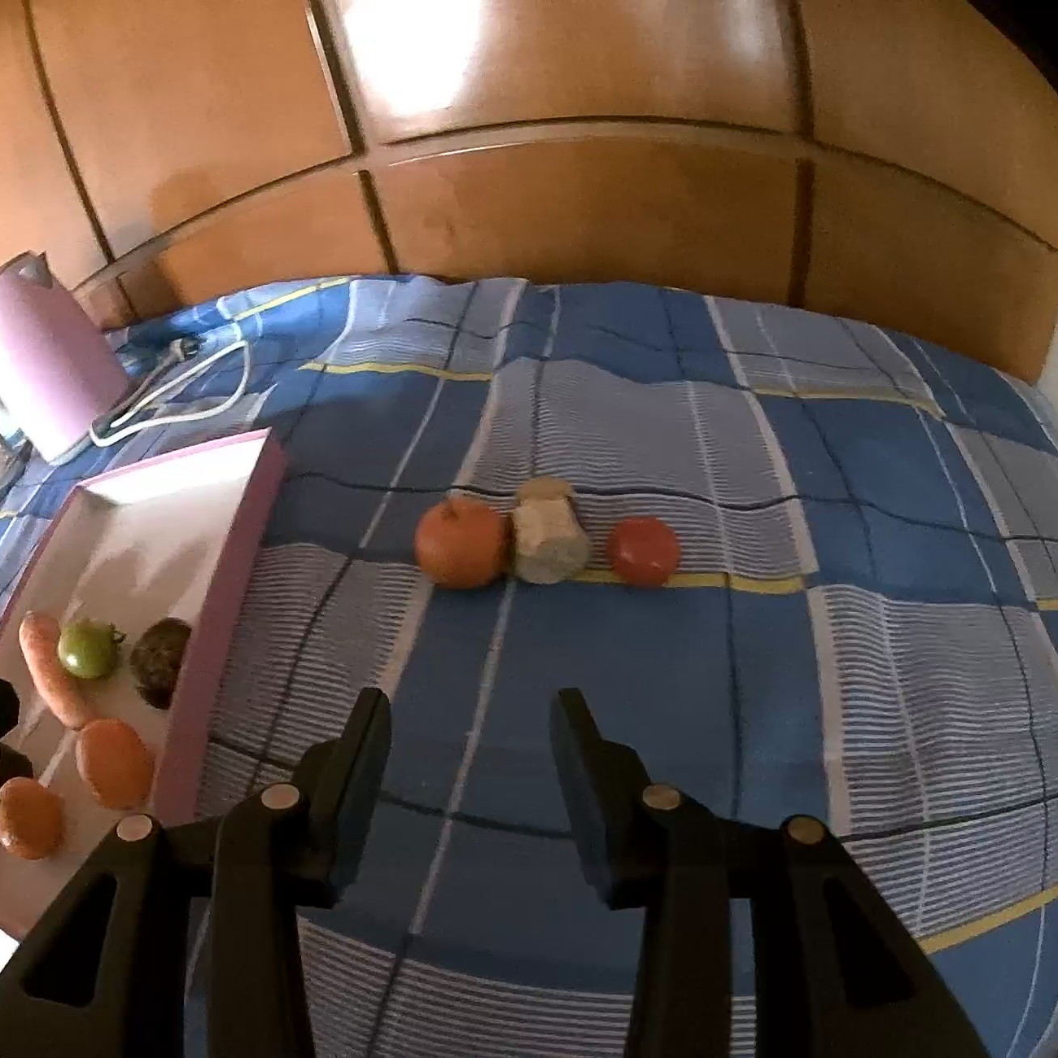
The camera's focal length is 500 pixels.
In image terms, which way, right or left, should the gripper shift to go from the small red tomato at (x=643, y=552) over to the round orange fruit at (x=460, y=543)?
left
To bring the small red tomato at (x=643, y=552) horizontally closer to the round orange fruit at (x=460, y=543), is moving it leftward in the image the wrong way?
no
